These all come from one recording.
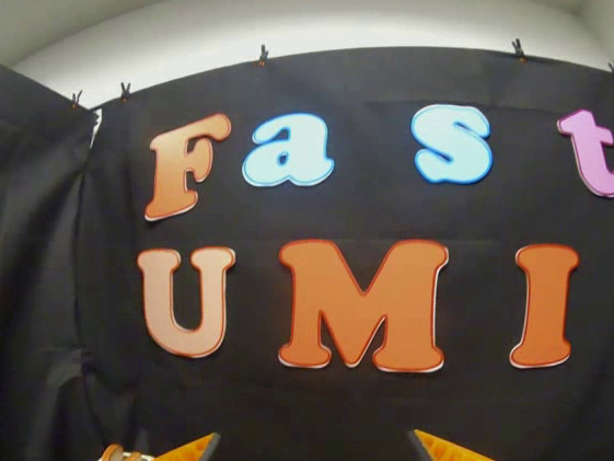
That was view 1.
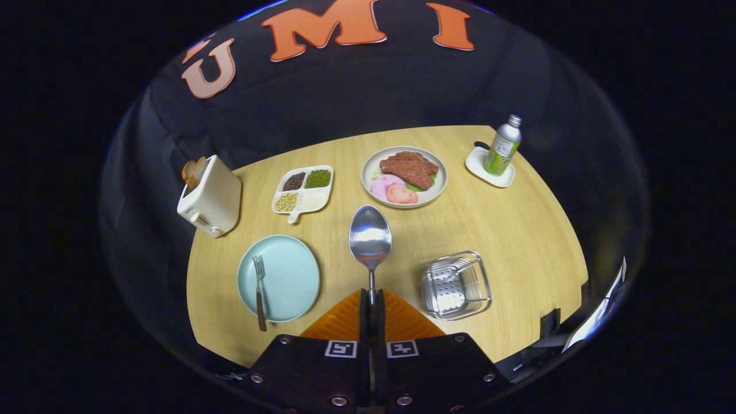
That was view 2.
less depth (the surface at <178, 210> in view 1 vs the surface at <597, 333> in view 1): The surface at <597, 333> in view 1.
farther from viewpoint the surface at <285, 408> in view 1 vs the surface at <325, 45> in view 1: The surface at <325, 45> in view 1.
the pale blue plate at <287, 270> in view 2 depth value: 0.35 m.
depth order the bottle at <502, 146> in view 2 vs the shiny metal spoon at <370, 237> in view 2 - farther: The bottle.
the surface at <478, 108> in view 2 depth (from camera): 0.55 m.
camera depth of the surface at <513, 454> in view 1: 0.57 m.
